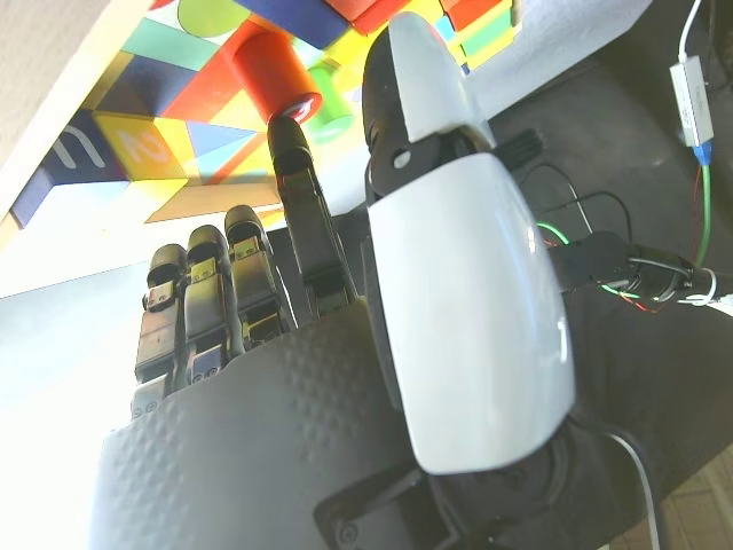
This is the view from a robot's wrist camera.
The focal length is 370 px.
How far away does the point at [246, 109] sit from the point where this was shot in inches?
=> 7.0 in.
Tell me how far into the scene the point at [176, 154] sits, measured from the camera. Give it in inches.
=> 6.9 in.
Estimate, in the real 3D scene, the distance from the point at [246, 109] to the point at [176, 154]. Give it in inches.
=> 1.6 in.
